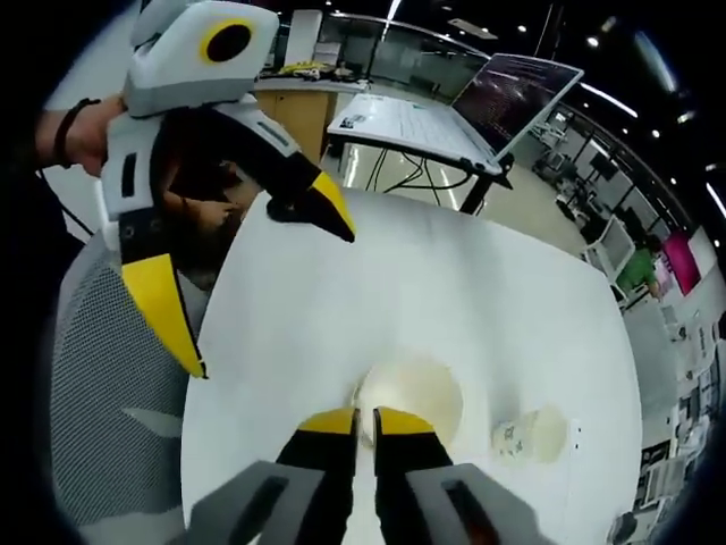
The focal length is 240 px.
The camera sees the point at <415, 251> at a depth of 37.3 cm.
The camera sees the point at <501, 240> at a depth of 46.1 cm.
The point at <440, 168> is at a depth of 218.1 cm.
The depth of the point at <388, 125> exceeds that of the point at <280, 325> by 5.1 cm.
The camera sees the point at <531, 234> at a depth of 191.3 cm.
